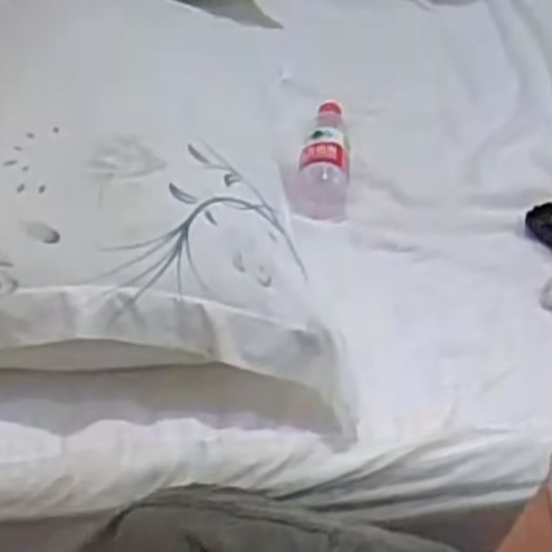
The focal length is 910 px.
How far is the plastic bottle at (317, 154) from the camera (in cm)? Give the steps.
Edge pixels: (327, 100), (315, 219)
Real span ≈ 14.7 cm
Span in pixels = √((327 - 315)² + (219 - 100)²) = 120 px
Depth = focal length × real span / span in pixels = 910 × 14.7 / 120 = 111.5 cm
